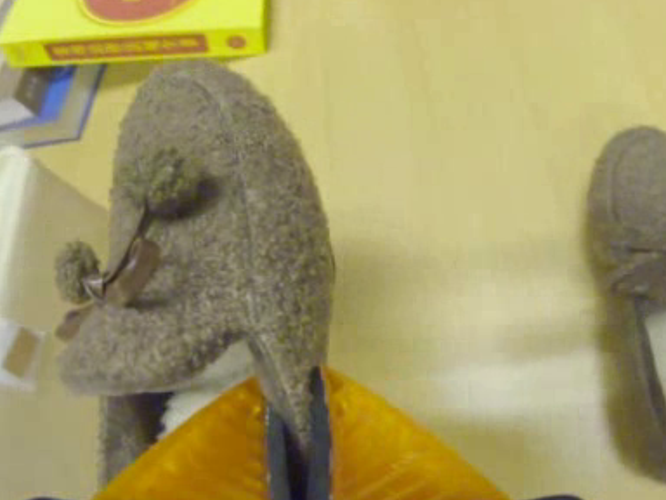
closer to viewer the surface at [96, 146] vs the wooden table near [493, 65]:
The wooden table near [493, 65].
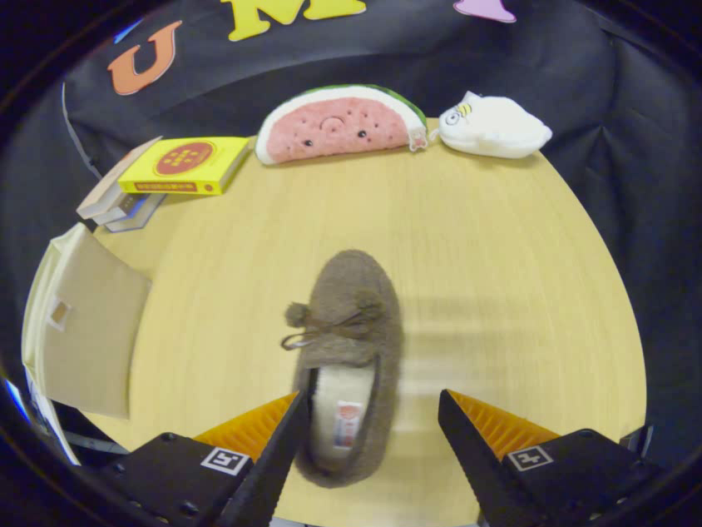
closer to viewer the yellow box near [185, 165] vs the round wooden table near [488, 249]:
The round wooden table.
